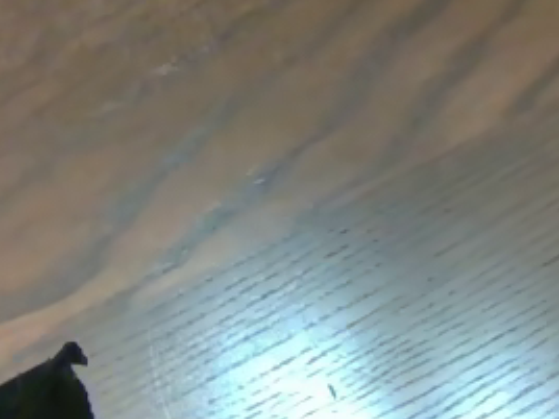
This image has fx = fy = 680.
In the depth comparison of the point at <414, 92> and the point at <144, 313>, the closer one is the point at <414, 92>.
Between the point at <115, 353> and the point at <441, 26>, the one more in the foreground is the point at <441, 26>.
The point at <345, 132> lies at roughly two hundred twenty millimetres from the camera.
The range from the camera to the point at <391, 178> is two hundred twenty-three millimetres.
